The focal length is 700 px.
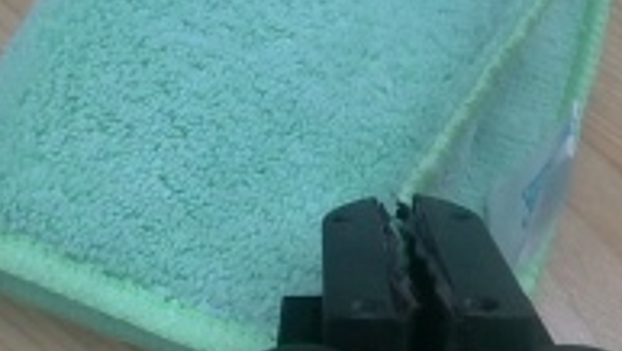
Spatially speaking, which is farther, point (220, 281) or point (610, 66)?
point (610, 66)

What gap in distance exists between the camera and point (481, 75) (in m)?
0.158

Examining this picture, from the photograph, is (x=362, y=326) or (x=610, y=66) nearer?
(x=362, y=326)

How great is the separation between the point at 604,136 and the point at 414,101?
0.138ft

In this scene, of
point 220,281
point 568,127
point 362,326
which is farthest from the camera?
point 568,127

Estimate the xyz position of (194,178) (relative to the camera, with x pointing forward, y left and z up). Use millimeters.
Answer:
(144, 23, -1)

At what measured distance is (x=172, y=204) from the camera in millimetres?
139

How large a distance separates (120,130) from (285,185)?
0.123 ft

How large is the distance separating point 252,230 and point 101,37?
0.064 m

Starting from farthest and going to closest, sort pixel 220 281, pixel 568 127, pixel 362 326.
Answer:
1. pixel 568 127
2. pixel 220 281
3. pixel 362 326

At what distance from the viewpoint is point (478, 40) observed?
16.4cm

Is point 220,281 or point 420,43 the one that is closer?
point 220,281

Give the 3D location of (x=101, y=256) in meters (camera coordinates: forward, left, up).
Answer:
(0.130, 0.038, -0.015)

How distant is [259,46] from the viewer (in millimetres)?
166

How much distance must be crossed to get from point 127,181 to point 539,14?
102 millimetres

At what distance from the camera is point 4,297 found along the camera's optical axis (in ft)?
0.482

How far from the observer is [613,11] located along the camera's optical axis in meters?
0.168

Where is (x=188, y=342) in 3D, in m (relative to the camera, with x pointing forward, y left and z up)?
(0.117, 0.021, -0.028)

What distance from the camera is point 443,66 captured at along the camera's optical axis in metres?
0.162

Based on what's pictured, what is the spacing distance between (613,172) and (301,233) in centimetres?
6.8

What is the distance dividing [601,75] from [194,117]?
0.092m

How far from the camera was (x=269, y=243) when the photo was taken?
133 millimetres

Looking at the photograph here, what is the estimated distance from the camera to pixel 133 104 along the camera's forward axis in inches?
6.11
